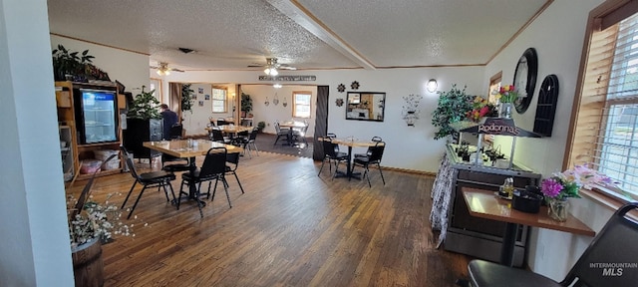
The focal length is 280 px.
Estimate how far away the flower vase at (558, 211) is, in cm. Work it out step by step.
Edge pixels: (558, 199), (558, 221)
Physical size ≈ 14.1 cm
Apparent size = 221 - 199 = 22 px
Depth = focal length · physical size / apparent size = 280 · 14.1 / 22 = 179.5 cm
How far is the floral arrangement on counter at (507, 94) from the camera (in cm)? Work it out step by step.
Edge pixels: (492, 93), (518, 93)
Physical size ≈ 23.9 cm
Apparent size = 518 - 492 = 26 px
Depth = focal length · physical size / apparent size = 280 · 23.9 / 26 = 257.4 cm
